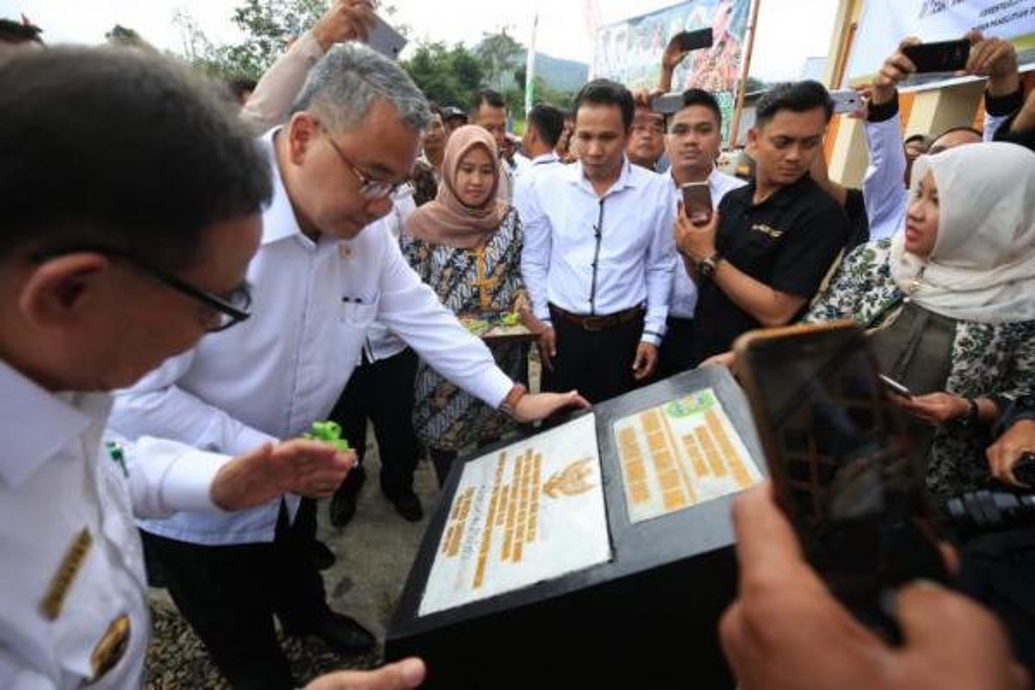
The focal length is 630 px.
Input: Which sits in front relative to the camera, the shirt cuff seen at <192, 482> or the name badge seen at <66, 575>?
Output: The name badge
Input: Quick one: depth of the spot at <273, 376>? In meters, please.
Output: 0.867 m
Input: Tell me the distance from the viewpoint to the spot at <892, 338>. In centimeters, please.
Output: 106.7 cm
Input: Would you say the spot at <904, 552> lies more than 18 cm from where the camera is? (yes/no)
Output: Yes
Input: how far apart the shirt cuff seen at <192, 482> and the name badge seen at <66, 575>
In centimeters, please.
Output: 22.4 cm
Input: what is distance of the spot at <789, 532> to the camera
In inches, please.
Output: 14.0 in
